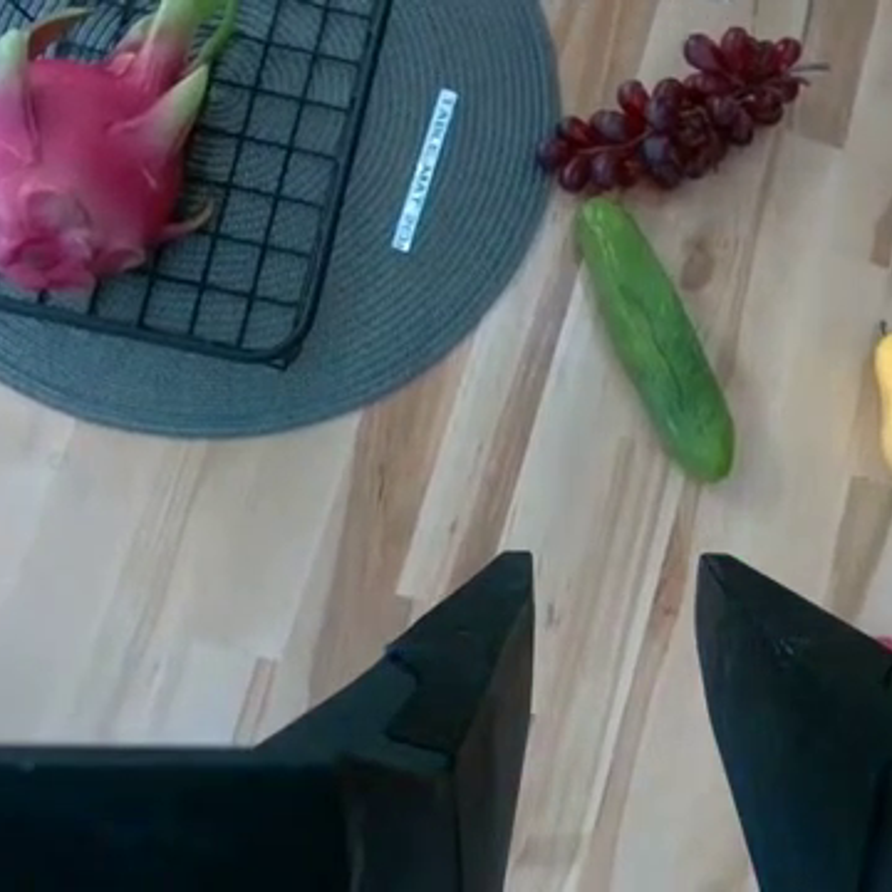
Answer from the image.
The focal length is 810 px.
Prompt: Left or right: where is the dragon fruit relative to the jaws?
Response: left

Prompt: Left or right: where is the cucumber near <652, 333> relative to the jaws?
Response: right

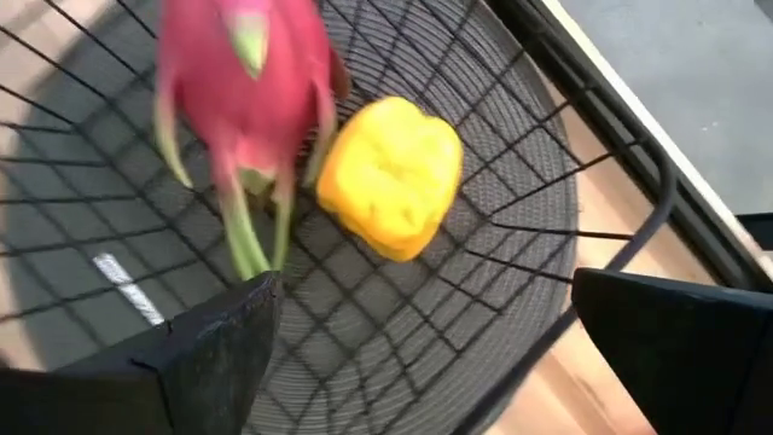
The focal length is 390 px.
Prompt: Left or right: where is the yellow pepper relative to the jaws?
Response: left

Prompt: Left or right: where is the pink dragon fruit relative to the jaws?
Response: left

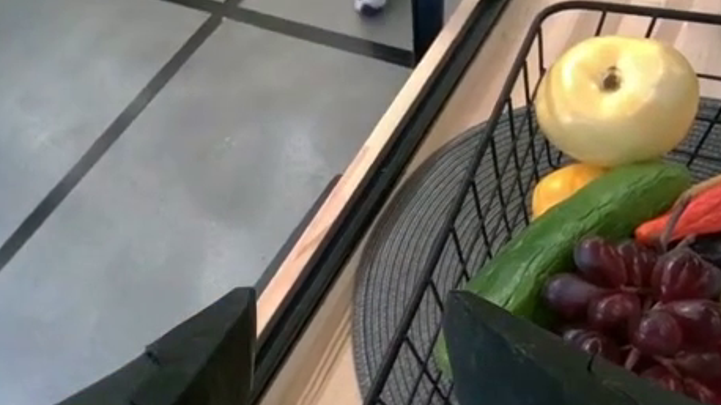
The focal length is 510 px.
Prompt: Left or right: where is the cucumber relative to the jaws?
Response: right

